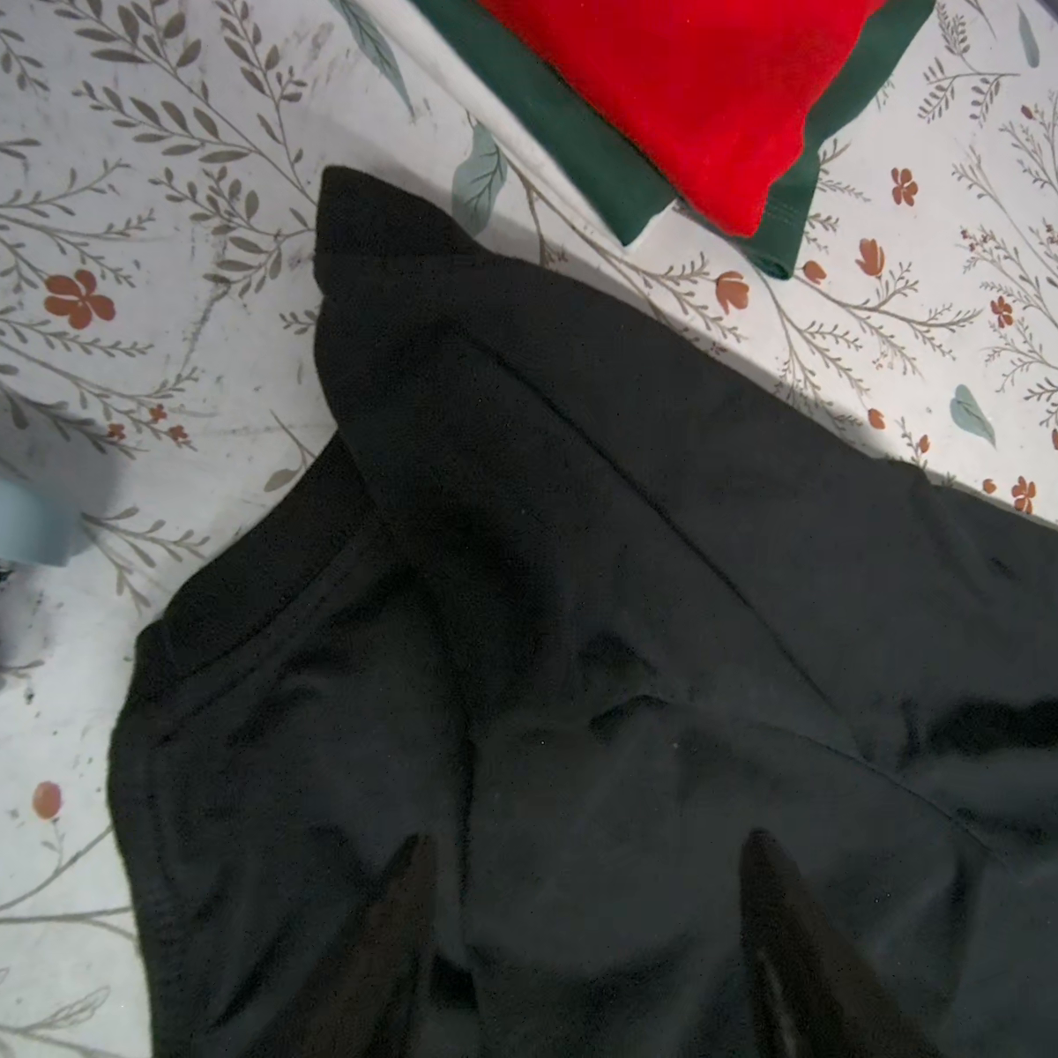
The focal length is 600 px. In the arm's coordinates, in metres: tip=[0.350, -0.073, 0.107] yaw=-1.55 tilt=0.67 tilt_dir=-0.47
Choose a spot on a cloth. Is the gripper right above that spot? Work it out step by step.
Cloth: pixel (593, 629)
Where the gripper would land: (484, 761)
Offset right in the picture ~ 0.031 m
Offset up in the picture ~ 0.032 m
Picture right, in the arm's axes = (cos(yaw), sin(yaw)) = (cos(-1.55), sin(-1.55)) = (0.021, -1.000)
Picture up, in the arm's axes = (-sin(yaw), cos(yaw)) = (1.000, 0.021)
Move = offset right * picture right + offset up * picture up = 0.031 * (0.021, -1.000) + 0.032 * (1.000, 0.021) = (0.033, -0.030) m
New position = tip + move = (0.350, -0.073) + (0.033, -0.030) = (0.383, -0.103) m
Distance to move = sqrt(0.033**2 + (-0.030)**2) = 0.045 m
Lined up (within 0.02 m)? 0.045 >= 0.02, so no
